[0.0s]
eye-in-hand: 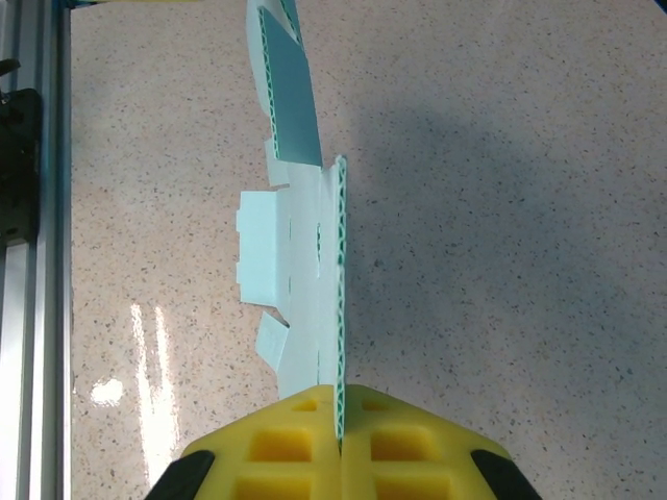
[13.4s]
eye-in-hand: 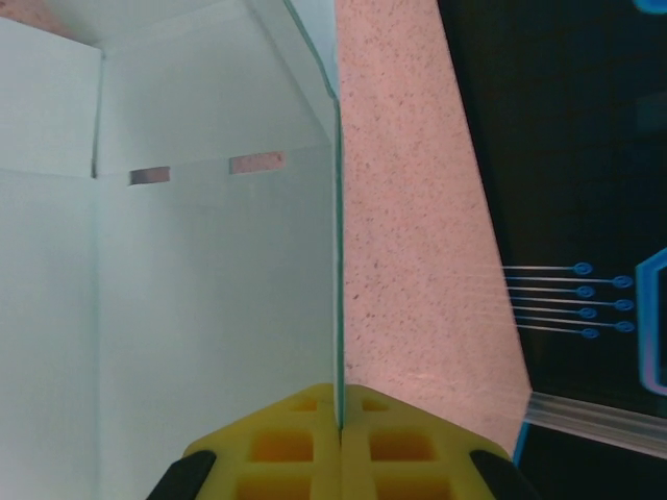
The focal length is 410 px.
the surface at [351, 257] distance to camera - 27.7 centimetres
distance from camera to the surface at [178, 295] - 14.5 centimetres
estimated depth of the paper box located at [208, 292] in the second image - 14.1 centimetres
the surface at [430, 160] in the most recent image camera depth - 36.4 centimetres
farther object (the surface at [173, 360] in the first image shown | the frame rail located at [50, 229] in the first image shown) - The frame rail located at [50, 229] in the first image shown
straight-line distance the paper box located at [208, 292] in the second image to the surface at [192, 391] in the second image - 3.7 centimetres
